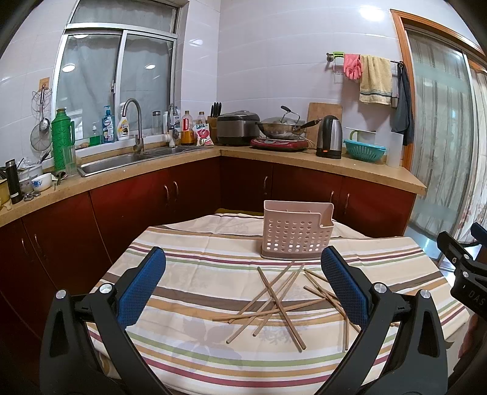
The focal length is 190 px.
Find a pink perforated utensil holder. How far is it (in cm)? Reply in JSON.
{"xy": [297, 234], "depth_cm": 43.6}
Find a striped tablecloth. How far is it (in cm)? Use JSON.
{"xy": [189, 273], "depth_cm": 41.3}
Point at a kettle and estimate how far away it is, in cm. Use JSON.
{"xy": [330, 137], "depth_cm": 85.0}
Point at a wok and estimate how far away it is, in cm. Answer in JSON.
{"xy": [280, 128], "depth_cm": 104.5}
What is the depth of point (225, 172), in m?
1.146
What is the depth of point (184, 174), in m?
0.925
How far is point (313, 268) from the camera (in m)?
0.431
